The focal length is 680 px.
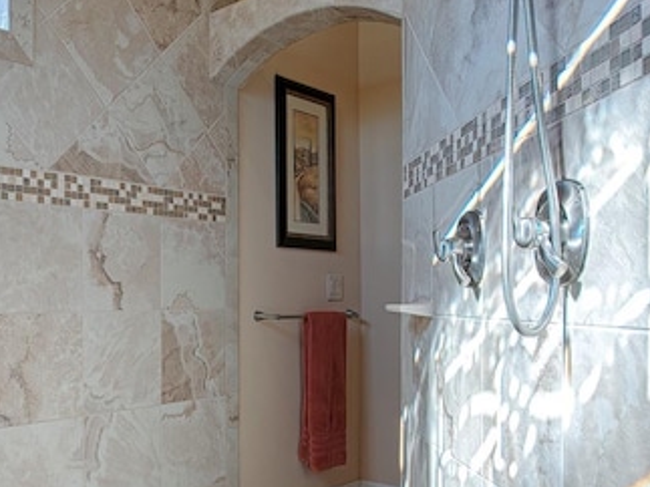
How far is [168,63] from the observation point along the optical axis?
8.58 feet

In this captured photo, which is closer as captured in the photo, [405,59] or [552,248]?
[552,248]

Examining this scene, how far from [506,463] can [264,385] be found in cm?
173

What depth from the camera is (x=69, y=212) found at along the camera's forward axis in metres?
2.20

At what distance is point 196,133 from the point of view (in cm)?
271

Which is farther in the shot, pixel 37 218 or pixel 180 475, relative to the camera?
pixel 180 475

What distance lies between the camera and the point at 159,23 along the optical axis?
260cm

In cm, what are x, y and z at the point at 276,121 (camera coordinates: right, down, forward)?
(-24, -54, 317)

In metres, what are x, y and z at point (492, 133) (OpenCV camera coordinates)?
(0.34, -0.22, 1.56)

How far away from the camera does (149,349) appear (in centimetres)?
244

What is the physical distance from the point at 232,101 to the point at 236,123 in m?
0.09

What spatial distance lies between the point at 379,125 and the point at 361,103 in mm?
172

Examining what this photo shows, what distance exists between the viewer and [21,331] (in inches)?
79.8

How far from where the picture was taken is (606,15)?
114 centimetres

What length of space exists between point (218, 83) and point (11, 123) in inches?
38.0

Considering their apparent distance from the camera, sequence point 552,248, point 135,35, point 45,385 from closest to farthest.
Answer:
point 552,248, point 45,385, point 135,35

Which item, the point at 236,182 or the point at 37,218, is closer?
the point at 37,218

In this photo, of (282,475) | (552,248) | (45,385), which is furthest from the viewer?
(282,475)

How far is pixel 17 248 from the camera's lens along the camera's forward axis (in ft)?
6.70

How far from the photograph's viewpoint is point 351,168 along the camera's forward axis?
3648 millimetres

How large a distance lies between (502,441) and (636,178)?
24.5 inches

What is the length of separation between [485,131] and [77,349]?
1.45m

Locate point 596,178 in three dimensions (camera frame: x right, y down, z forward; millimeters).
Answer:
(404, -92, 1133)
